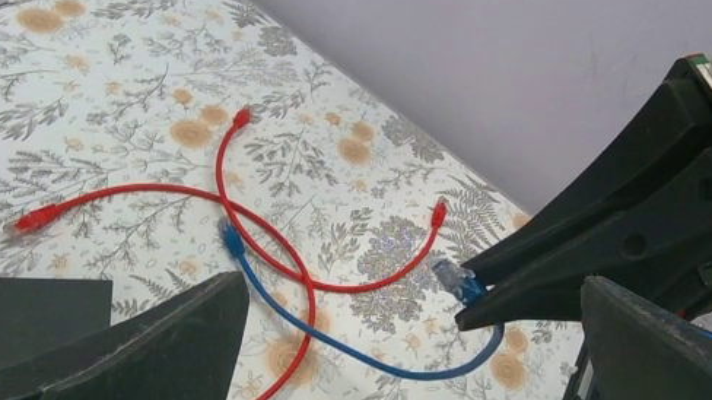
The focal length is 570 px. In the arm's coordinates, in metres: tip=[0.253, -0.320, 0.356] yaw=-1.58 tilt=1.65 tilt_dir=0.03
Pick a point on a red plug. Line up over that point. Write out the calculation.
Red plug: pixel (35, 221)
Going straight down, the gripper lands: below the image
Error right in the image ≈ -0.189 m
Error up in the image ≈ 0.223 m
Image right, in the arm's axes = (cos(yaw), sin(yaw)) = (cos(-1.58), sin(-1.58)) = (-0.009, -1.000)
Image up, in the arm's axes = (-sin(yaw), cos(yaw)) = (1.000, -0.009)
Move = error right * image right + error up * image up = -0.189 * (-0.009, -1.000) + 0.223 * (1.000, -0.009) = (0.225, 0.187) m
Goal = tip + move = (0.253, -0.320) + (0.225, 0.187) = (0.478, -0.133) m
Distance to move = sqrt(0.225^2 + 0.187^2) = 0.293 m
Lined up already (within 0.02 m)? 0.293 >= 0.02, so no
